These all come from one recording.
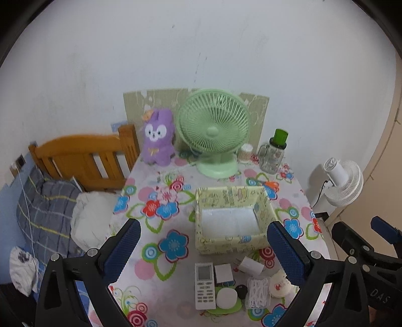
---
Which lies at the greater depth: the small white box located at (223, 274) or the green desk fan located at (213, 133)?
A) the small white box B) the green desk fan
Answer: B)
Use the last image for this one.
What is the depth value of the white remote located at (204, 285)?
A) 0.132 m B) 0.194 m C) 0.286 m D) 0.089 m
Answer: C)
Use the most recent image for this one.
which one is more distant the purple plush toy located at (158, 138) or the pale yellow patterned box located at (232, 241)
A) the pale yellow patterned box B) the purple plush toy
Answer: B)
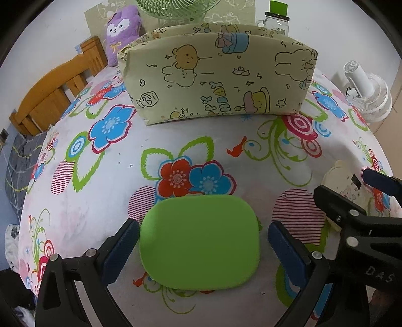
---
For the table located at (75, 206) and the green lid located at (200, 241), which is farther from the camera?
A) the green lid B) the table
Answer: B)
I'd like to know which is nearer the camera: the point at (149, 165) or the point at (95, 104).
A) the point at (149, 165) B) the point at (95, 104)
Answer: A)
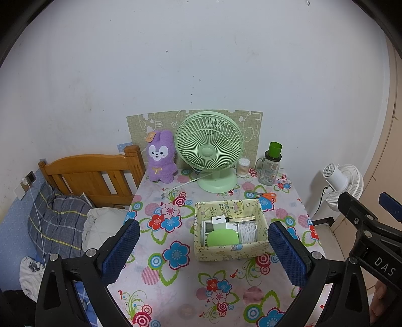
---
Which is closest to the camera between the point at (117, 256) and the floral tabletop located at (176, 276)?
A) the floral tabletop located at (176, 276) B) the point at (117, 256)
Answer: B)
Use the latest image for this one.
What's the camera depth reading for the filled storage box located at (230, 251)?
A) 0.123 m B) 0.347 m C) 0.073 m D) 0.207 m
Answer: B)
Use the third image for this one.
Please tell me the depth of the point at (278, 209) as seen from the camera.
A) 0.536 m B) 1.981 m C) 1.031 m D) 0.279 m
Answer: A)
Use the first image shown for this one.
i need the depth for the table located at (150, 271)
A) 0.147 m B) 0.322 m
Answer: B)
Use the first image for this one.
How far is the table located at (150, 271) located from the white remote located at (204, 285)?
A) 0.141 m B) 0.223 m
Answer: A)
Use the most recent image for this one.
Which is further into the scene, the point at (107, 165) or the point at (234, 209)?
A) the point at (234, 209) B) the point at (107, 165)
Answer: B)
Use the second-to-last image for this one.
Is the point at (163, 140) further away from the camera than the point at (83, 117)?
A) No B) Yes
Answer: A)
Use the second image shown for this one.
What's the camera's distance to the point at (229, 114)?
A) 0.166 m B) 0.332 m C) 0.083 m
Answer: A)
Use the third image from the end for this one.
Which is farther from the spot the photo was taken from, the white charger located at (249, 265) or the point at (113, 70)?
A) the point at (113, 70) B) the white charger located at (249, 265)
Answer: A)
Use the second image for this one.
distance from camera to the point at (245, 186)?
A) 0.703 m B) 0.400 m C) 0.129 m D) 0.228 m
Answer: C)
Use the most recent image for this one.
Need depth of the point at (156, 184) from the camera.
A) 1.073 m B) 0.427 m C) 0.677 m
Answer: C)
